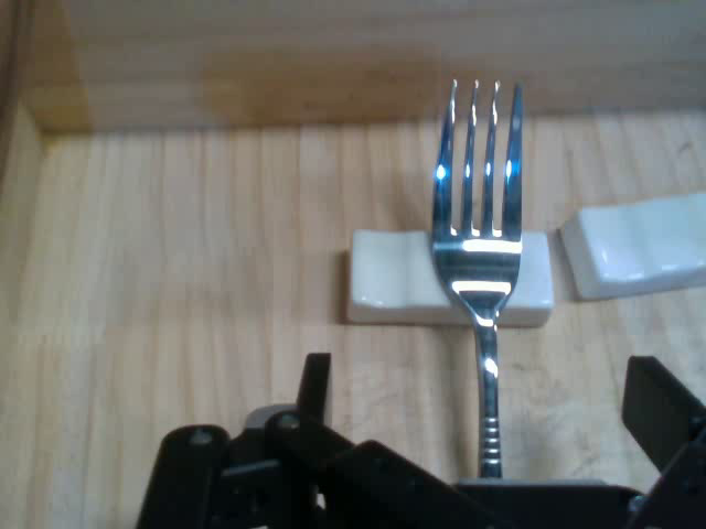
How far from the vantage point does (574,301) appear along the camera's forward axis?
0.252m

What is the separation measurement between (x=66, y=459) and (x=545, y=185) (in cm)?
20.6

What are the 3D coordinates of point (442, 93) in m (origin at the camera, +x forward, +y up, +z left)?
(0.269, 0.069, -0.036)

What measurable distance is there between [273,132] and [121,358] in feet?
0.362

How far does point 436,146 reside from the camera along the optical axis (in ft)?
0.922

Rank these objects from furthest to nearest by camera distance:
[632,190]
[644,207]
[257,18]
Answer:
[632,190], [644,207], [257,18]

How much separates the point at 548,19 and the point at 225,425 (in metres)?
0.183

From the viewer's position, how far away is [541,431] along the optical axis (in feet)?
0.761

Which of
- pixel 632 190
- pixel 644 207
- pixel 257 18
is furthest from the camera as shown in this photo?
pixel 632 190

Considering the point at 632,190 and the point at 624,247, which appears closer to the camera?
the point at 624,247

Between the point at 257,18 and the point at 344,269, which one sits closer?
the point at 257,18

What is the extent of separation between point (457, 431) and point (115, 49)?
0.180 meters

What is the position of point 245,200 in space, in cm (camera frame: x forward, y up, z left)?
(27.0, 2.6, 4.4)

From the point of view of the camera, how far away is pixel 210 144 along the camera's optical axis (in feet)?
0.920

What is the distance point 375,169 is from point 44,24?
130 millimetres

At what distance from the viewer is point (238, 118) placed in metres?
0.276

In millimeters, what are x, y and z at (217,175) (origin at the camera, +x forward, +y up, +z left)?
(274, 36, 56)

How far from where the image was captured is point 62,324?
248mm

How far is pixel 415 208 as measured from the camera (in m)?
0.269

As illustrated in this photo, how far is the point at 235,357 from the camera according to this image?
243 mm

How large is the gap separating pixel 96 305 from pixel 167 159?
0.067 metres

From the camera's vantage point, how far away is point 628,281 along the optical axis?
242 mm
